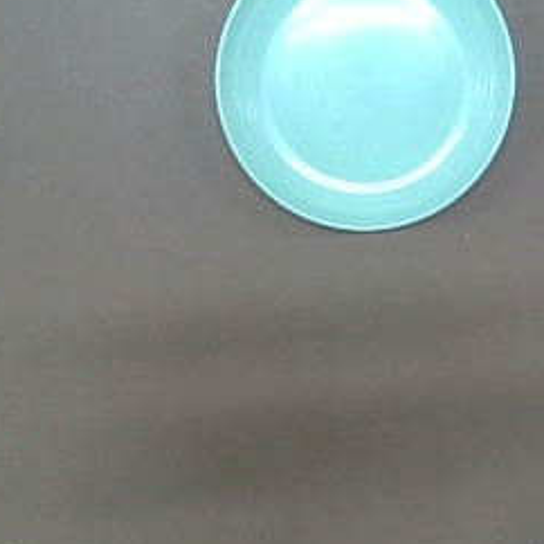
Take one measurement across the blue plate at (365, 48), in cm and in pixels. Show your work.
Actual span ≈ 19.6 cm
Opposite edges: (216, 78), (513, 78)
Apparent span = 513 - 216 = 297 px
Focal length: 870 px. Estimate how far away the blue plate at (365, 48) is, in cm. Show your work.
Distance from the camera = focal length * actual span / apparent span = 870 * 19.6 / 297 = 57.4 cm
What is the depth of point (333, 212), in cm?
59.4
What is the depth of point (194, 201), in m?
0.611
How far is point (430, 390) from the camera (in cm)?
63.7
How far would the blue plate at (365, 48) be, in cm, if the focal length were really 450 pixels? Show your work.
Distance from the camera = focal length * actual span / apparent span = 450 * 19.6 / 297 = 29.7 cm
